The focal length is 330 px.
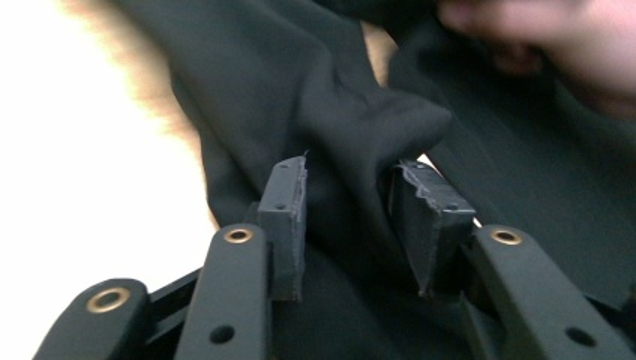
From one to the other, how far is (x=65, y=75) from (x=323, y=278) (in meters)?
0.126

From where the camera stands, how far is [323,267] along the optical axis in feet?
0.336

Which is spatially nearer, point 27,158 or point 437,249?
point 437,249

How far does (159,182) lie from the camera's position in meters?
0.120

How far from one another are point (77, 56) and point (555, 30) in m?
0.189

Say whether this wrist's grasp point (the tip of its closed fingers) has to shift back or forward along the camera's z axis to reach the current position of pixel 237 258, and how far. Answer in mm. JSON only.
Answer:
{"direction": "back", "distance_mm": 49}

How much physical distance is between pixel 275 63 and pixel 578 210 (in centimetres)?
16.2

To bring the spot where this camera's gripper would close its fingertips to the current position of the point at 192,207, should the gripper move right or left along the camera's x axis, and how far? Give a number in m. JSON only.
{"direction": "left", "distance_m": 0.051}

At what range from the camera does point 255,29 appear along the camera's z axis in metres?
0.132

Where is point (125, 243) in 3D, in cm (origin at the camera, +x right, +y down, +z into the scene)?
(-6.4, 2.1, 10.7)

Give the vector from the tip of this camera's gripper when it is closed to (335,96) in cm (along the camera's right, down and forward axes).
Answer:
(-0.3, -3.4, 1.5)

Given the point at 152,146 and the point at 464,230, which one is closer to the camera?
the point at 464,230

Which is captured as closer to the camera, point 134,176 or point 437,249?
point 437,249

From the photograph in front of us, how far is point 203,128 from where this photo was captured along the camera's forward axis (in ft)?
0.374

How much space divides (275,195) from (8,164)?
9.7 centimetres

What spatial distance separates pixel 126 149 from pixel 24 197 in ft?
0.110

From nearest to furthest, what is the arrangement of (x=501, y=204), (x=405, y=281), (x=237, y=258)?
1. (x=237, y=258)
2. (x=405, y=281)
3. (x=501, y=204)

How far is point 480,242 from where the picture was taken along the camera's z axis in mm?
67

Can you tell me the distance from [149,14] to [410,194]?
121 mm

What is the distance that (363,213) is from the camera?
102 millimetres

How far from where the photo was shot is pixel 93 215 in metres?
0.108

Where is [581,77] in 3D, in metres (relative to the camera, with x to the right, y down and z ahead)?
(0.113, -0.044, 0.138)

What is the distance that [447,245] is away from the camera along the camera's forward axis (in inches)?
2.95

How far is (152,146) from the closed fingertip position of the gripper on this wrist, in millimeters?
76

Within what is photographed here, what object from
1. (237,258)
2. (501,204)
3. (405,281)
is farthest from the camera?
(501,204)

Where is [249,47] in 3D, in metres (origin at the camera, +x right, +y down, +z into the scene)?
(-0.027, -0.053, 0.128)

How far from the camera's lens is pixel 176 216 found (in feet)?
0.380
